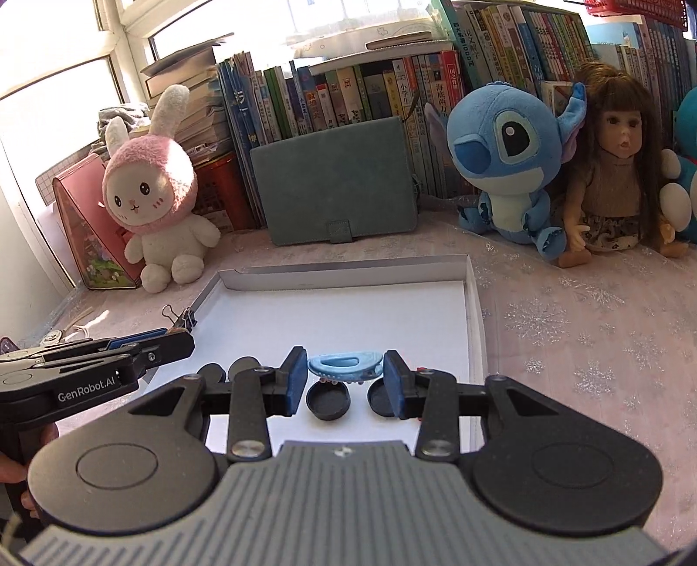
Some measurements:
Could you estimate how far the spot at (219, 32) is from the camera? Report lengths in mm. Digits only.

562

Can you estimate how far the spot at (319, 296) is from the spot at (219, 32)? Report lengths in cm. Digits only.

68.8

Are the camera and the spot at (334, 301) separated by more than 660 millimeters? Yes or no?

no

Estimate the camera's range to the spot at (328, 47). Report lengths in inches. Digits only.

20.6

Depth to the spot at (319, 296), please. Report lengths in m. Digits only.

0.353

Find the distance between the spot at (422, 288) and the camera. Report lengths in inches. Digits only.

12.7

